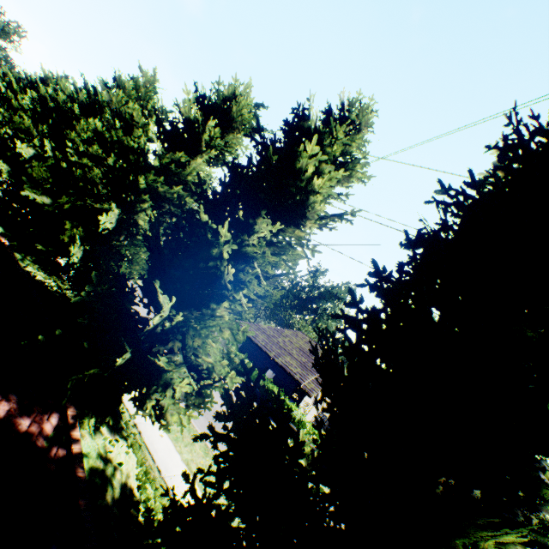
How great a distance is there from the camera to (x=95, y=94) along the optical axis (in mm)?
17047

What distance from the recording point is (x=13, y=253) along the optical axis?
24.2 ft

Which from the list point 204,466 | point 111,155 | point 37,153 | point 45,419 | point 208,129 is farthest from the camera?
point 37,153

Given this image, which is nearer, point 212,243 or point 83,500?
point 83,500

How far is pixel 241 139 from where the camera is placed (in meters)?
11.3

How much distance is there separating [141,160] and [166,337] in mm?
6495

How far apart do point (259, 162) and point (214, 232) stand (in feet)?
7.10

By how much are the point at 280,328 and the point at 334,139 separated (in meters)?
26.6

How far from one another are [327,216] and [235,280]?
3349mm

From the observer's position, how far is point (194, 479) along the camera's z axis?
3.69 m

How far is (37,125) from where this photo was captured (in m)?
19.9

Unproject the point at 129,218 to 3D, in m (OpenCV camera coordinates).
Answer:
(-5.10, -1.97, 9.63)

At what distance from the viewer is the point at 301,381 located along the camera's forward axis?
24750 mm

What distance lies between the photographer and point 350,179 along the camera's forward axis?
777cm

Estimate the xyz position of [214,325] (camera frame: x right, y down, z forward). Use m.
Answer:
(-1.17, 1.00, 5.39)

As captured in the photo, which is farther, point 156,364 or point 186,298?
point 186,298

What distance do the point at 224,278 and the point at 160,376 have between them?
2257 millimetres

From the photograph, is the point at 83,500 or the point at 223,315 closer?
the point at 83,500

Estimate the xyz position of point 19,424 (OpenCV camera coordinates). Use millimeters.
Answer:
(-3842, 2254, 4133)

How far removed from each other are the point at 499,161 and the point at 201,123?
9.93 metres

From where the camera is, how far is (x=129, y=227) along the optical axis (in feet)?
31.1

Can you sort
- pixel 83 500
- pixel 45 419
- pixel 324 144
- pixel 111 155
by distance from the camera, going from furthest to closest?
pixel 111 155 → pixel 324 144 → pixel 45 419 → pixel 83 500

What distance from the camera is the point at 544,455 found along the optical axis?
293cm
